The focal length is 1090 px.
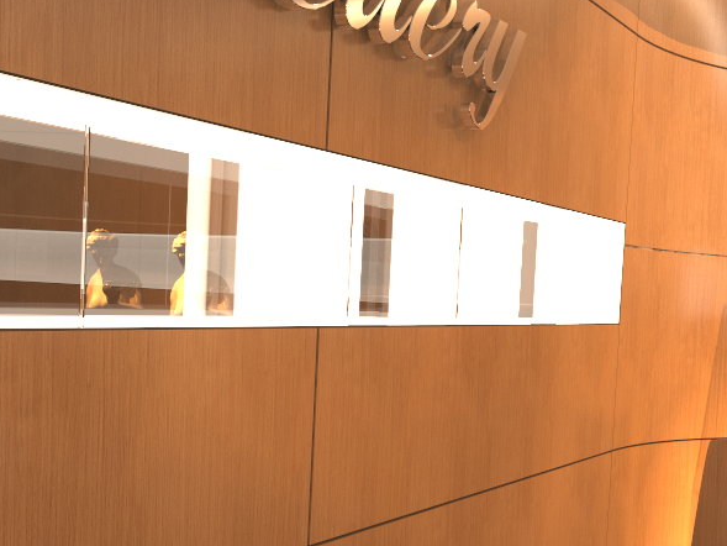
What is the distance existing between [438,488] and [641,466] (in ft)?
5.95

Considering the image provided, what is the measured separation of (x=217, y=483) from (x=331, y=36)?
1.04 meters

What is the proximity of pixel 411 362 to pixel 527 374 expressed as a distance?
789 millimetres

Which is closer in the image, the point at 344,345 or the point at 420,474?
the point at 344,345

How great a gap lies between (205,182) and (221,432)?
1.67ft

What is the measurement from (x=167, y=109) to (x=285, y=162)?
0.39 m

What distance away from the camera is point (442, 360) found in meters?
3.06

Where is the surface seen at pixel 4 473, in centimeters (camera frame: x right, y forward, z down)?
(-58, 179, 33)

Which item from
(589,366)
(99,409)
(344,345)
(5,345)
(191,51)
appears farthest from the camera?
(589,366)

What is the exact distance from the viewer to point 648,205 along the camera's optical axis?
4541 millimetres

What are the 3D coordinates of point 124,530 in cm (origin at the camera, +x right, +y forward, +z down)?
(-44, 202, 47)

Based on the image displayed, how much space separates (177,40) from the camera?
211cm

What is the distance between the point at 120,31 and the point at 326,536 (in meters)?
1.26

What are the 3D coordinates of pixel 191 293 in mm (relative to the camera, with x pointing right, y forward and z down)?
(-334, 2169, 41)

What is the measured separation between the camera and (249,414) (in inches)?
91.6

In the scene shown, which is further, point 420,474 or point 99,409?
point 420,474

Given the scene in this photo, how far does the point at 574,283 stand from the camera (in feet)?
12.8

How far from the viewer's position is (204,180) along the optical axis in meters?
2.19

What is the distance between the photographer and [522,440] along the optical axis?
140 inches

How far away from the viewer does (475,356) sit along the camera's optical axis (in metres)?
3.24

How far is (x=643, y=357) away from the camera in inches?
180

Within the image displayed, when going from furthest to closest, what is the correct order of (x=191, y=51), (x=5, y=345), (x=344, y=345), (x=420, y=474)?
1. (x=420, y=474)
2. (x=344, y=345)
3. (x=191, y=51)
4. (x=5, y=345)

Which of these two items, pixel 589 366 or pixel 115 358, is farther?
pixel 589 366
